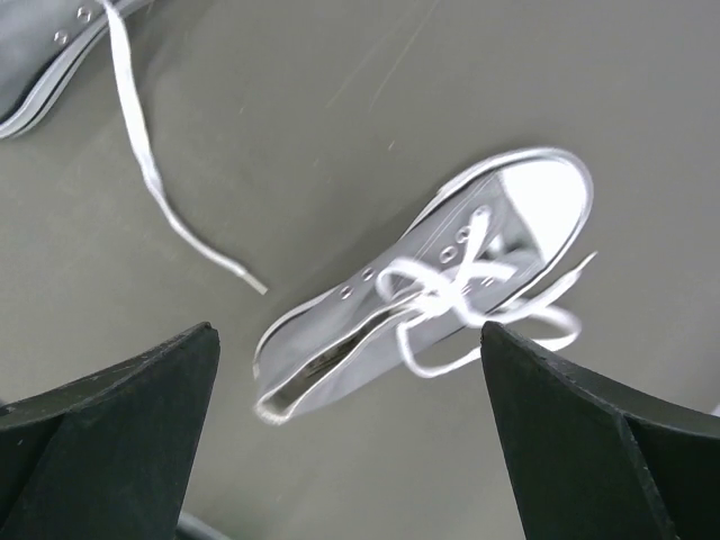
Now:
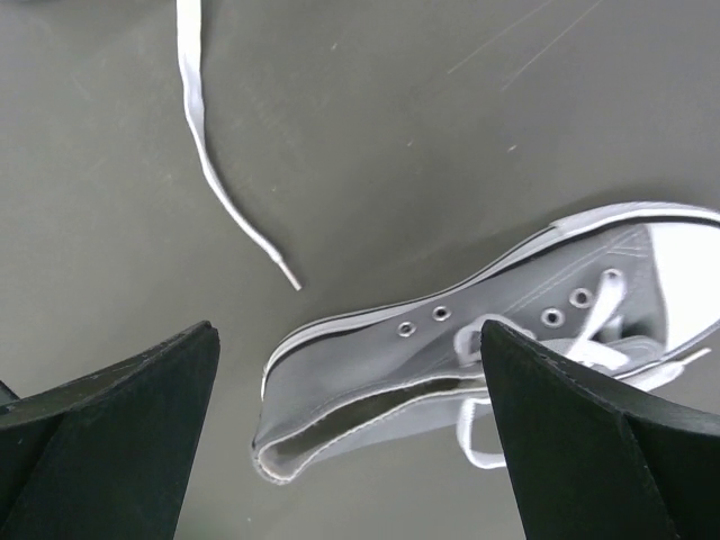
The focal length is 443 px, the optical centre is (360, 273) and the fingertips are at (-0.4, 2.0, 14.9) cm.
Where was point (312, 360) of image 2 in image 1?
[285, 335]
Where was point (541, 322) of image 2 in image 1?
[440, 259]
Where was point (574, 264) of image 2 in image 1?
[452, 213]
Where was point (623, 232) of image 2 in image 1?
[481, 181]
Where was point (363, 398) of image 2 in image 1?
[327, 349]
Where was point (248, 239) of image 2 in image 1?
[217, 265]
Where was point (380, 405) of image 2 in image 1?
[342, 351]
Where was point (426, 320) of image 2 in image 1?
[359, 281]
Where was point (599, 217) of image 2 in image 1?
[465, 176]
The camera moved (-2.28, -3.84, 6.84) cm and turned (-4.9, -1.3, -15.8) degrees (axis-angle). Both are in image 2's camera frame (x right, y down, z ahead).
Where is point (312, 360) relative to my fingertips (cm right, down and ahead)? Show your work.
Same point in image 1: (285, 335)
Lens distortion: small
Without the rotation = (285, 335) rotated by (4.9, 1.3, 15.8) degrees = (287, 276)
Disparity in y = 276 − 360 = -84 px
Pixels from centre = 276 − 273 = 3 px
Depth = (focal length × move down − pixels from centre × move ahead) / disparity = (443 × (-3.84) − 3 × 6.84) / (-84) = (-1701.12 − 20.52) / (-84) = -1721.64 / (-84) = 20.5 cm
Right of the camera = (x − centre x) × depth / focal length = (312 − 360) × 20.5 / 443 = -2.2 cm
Down from the camera = (y − centre y) × depth / focal length = (360 − 273) × 20.5 / 443 = 4.0 cm
From the fingertips = (right, down, depth) − fingertips = (-2.2, 4.0, 20.5) − (-0.4, 2.0, 14.9) = (-1.8, 2.0, 5.6) cm
Would closing now pinch that exact spot? no
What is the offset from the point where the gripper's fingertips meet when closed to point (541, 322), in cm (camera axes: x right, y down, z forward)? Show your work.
Same point in image 1: (440, 259)
Lens distortion: small
Without the rotation = (440, 259) rotated by (4.9, 1.3, 15.8) degrees = (457, 245)
Disparity in x = 457 − 541 = -84 px
Pixels from centre = 457 − 360 = 97 px
Depth = (focal length × move right − pixels from centre × move ahead) / disparity = (443 × (-2.28) − 97 × 6.84) / (-84) = (-1010.04 − 663.48) / (-84) = -1673.52 / (-84) = 19.9 cm
Right of the camera = (x − centre x) × depth / focal length = (541 − 360) × 19.9 / 443 = 8.1 cm
Down from the camera = (y − centre y) × depth / focal length = (322 − 273) × 19.9 / 443 = 2.2 cm
From the fingertips = (right, down, depth) − fingertips = (8.1, 2.2, 19.9) − (-0.4, 2.0, 14.9) = (8.5, 0.2, 5.0) cm
Would closing now pinch that exact spot? no
